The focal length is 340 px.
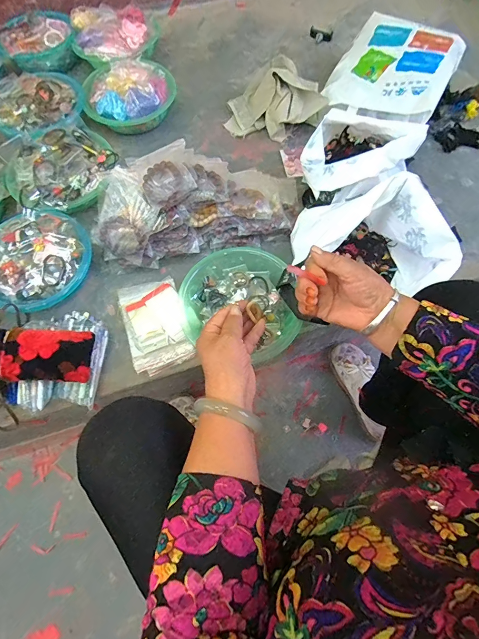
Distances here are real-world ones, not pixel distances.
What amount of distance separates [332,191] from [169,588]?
0.726 metres

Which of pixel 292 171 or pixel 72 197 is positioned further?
pixel 292 171

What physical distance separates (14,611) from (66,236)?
76.7cm

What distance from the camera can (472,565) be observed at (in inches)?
7.63

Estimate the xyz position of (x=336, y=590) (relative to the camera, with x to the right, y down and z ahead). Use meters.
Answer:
(0.062, 0.173, 0.217)

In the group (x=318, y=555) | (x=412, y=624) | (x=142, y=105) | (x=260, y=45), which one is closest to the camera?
(x=412, y=624)

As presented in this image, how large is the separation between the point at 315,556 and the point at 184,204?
632 millimetres

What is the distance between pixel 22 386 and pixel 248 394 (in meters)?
0.468

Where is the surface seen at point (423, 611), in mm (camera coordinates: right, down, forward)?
(100, 159, 185)

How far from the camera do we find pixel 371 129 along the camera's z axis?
28.95 inches

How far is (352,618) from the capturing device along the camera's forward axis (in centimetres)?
19.9

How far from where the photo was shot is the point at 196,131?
92.6cm

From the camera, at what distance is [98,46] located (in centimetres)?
91.4

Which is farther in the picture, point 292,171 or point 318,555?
point 292,171

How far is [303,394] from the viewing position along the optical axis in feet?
2.757

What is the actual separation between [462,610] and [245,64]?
48.82 inches

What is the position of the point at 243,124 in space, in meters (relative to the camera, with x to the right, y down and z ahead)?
(0.011, -0.525, 0.912)

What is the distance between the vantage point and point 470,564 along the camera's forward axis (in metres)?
0.194

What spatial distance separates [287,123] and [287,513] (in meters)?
0.868

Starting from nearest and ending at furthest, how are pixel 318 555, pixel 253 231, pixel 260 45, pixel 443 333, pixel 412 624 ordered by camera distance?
1. pixel 412 624
2. pixel 318 555
3. pixel 443 333
4. pixel 253 231
5. pixel 260 45

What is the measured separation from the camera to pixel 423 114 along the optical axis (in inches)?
29.84

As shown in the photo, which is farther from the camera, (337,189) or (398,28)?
(398,28)

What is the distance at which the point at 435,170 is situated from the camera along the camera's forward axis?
2.823 ft
